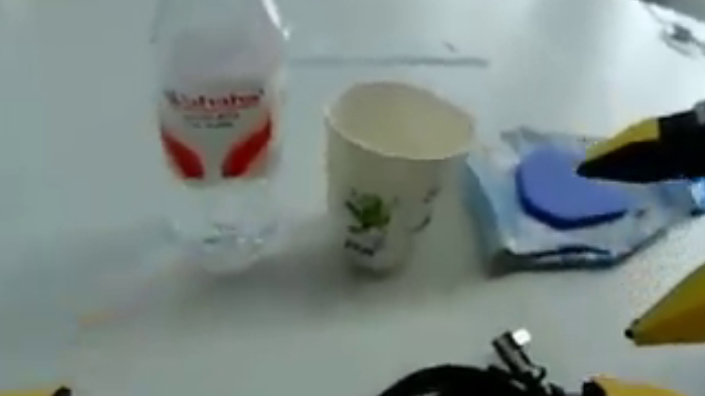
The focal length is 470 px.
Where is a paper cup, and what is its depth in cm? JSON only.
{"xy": [398, 175], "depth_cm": 19.6}
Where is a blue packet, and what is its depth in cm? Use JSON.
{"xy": [575, 195], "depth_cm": 29.5}
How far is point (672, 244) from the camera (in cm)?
28.3
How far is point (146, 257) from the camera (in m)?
0.240
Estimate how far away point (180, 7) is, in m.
0.152
